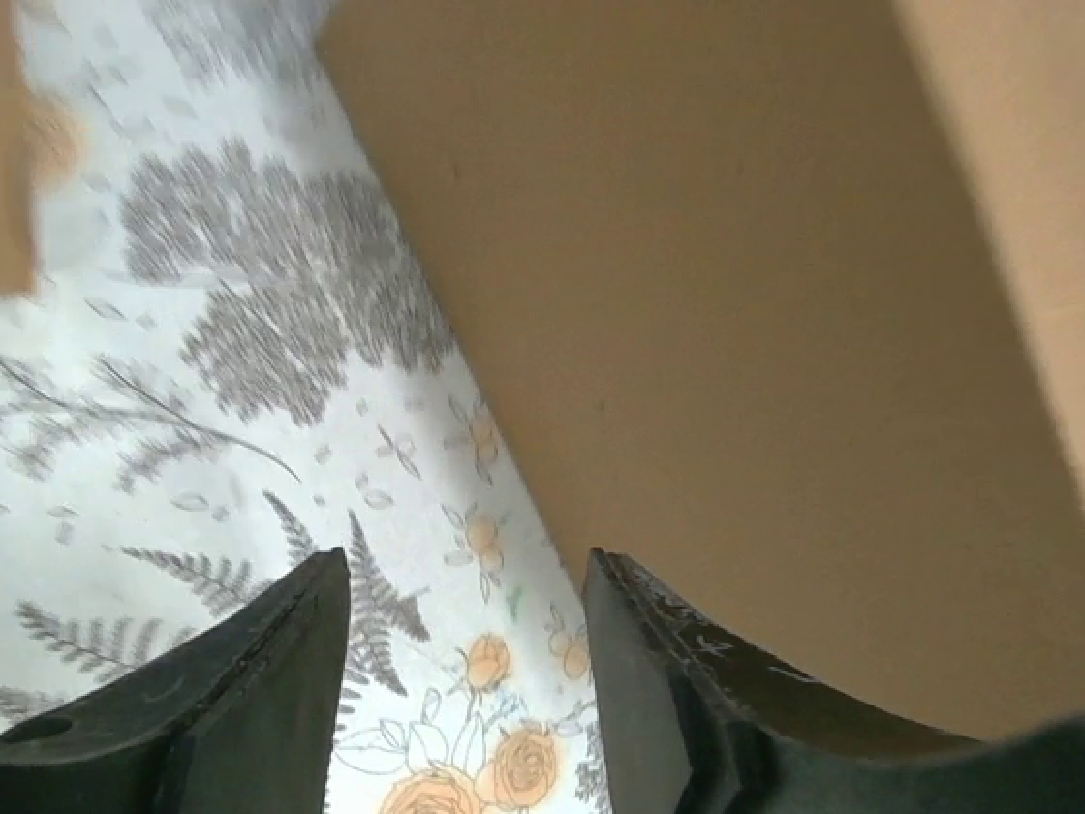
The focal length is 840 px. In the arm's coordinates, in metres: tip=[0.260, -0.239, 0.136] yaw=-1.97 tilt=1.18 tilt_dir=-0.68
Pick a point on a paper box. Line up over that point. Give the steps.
Paper box: pixel (803, 219)
Going straight down, the gripper lands at: (255, 603)
Offset right in the image ≈ 0.058 m
Offset up in the image ≈ 0.071 m
Image right, in the arm's axes = (cos(yaw), sin(yaw)) = (cos(-1.97), sin(-1.97)) = (-0.389, -0.921)
Image up, in the arm's axes = (-sin(yaw), cos(yaw)) = (0.921, -0.389)
Move = offset right · image right + offset up · image up = 0.058 · (-0.389, -0.921) + 0.071 · (0.921, -0.389) = (0.043, -0.081) m
Target = tip + move = (0.260, -0.239) + (0.043, -0.081) = (0.303, -0.320) m
Length of the move = √(0.043² + (-0.081)²) = 0.092 m
Lined up to begin with (within 0.02 m)? 0.092 ≥ 0.02, so no
